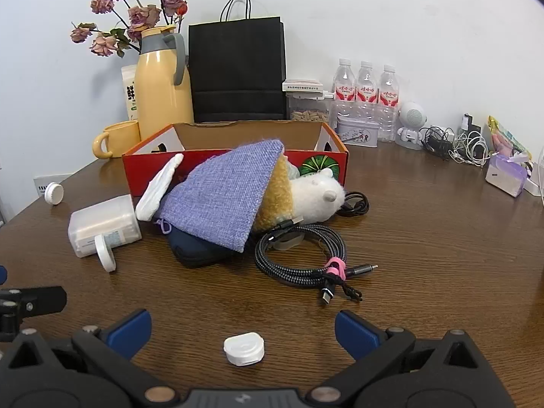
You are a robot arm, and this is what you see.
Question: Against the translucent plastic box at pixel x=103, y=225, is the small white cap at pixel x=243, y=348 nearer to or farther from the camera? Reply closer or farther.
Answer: Closer

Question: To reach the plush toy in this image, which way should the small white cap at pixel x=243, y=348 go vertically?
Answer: Up

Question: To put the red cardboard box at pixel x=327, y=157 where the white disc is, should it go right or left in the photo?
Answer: Left

